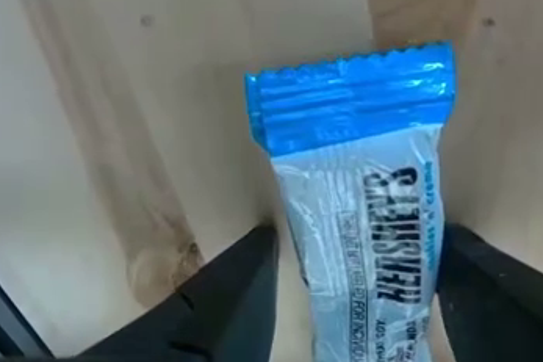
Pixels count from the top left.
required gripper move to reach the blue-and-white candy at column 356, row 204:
0.005 metres to the left; 0.021 metres up; 0.021 metres back
